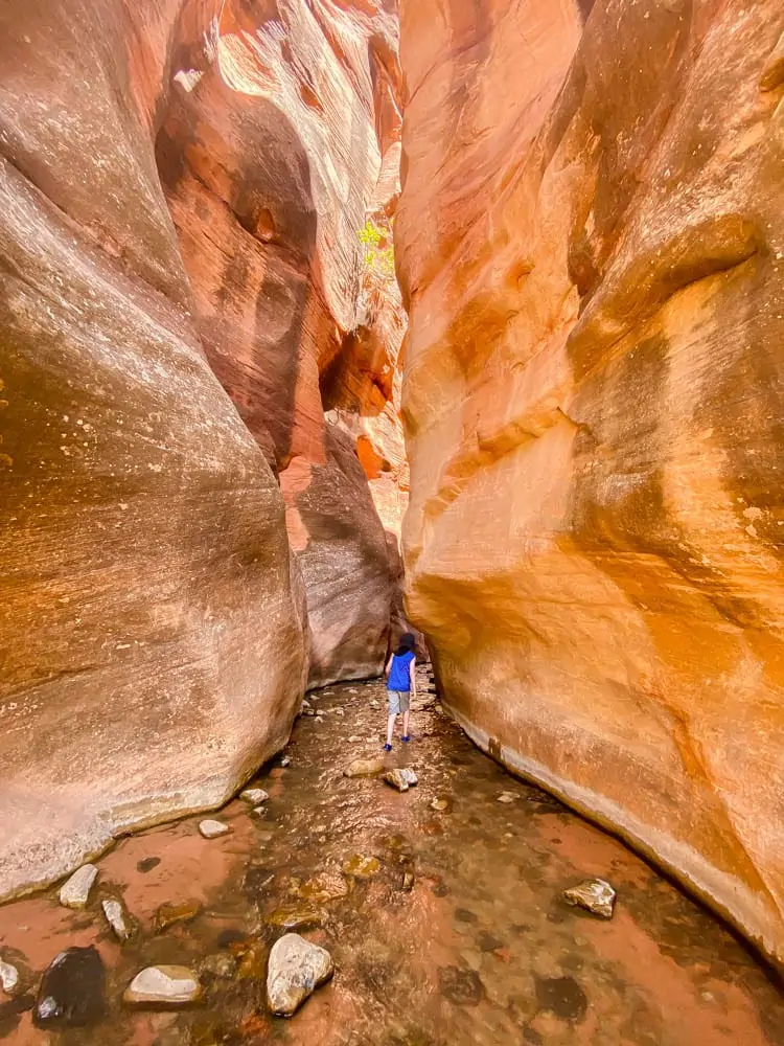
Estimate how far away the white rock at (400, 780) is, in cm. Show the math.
Edges: (383, 778), (418, 778)
Real size ≈ 31.4 cm
Apparent size = 418 - 383 = 35 px
Focal length ≈ 490 px
Depth = focal length * real size / apparent size = 490 * 31.4 / 35 = 439.6 cm
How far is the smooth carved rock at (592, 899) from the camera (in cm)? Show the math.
Edges: (563, 892), (612, 915)
Real size ≈ 31.8 cm
Apparent size = sqrt((612 - 563)^2 + (915 - 892)^2) = 54 px
Depth = focal length * real size / apparent size = 490 * 31.8 / 54 = 288.6 cm
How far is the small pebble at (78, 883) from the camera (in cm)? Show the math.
Edges: (87, 863), (68, 908)
Real size ≈ 27.5 cm
Apparent size = sqrt((87 - 68)^2 + (908 - 863)^2) = 49 px
Depth = focal length * real size / apparent size = 490 * 27.5 / 49 = 275.0 cm
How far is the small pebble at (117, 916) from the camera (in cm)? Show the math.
Edges: (109, 898), (123, 940)
Real size ≈ 23.5 cm
Apparent size = sqrt((123 - 109)^2 + (940 - 898)^2) = 44 px
Depth = focal length * real size / apparent size = 490 * 23.5 / 44 = 261.7 cm
